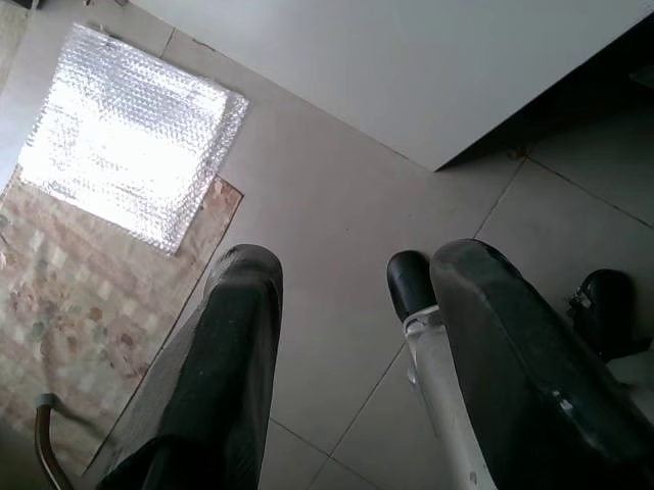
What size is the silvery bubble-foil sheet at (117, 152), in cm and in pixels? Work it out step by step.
True span ≈ 29.0 cm
Edge pixels: (88, 212), (163, 62)
Span in pixels = √((163 - 88)² + (212 - 62)²) = 168 px
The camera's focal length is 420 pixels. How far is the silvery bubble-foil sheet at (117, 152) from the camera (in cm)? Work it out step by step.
Distance from the camera = focal length · true span / span in pixels = 420 · 29.0 / 168 = 72.5 cm
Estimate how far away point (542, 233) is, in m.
0.633
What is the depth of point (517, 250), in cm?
64.1
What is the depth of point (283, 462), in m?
0.732
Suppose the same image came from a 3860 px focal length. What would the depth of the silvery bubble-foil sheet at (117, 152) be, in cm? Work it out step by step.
Distance from the camera = focal length · true span / span in pixels = 3860 · 29.0 / 168 = 666.3 cm
